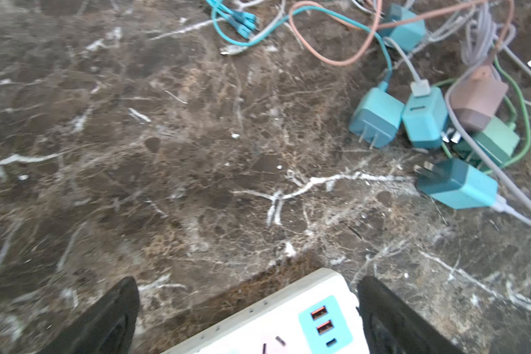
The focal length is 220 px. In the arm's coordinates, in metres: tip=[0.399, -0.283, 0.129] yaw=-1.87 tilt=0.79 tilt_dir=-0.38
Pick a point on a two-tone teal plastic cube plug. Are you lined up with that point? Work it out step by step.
Two-tone teal plastic cube plug: pixel (497, 140)
Spot straight below the gripper: (234, 266)
Offset right in the picture ≈ 0.271 m
Offset up in the picture ≈ 0.112 m
Picture right, in the arm's axes = (cos(yaw), sin(yaw)) = (cos(-1.87), sin(-1.87)) = (-0.295, -0.956)
Picture up, in the arm's axes = (-sin(yaw), cos(yaw)) = (0.956, -0.295)
Move = offset right × picture right + offset up × picture up = 0.271 × (-0.295, -0.956) + 0.112 × (0.956, -0.295) = (0.027, -0.292) m
Goal = tip + move = (0.399, -0.283) + (0.027, -0.292) = (0.426, -0.575) m
Distance to move = √(0.027² + (-0.292)²) = 0.293 m
Lined up (within 0.02 m)? 0.293 ≥ 0.02, so no
